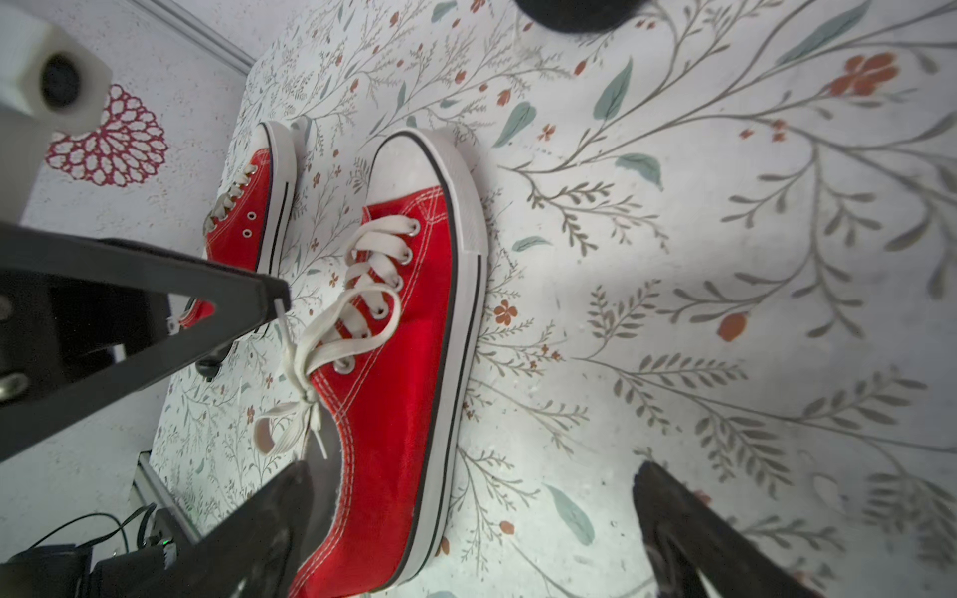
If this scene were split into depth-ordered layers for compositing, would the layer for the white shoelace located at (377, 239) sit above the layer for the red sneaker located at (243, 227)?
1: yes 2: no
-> 1
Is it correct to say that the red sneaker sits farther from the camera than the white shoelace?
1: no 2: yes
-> 2
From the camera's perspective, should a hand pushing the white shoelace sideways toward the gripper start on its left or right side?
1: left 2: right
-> 1
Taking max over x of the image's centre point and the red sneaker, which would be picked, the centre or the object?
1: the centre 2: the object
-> 1
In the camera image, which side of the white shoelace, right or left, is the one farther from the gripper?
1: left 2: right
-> 1
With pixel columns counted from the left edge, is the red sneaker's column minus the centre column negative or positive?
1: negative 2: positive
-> 1
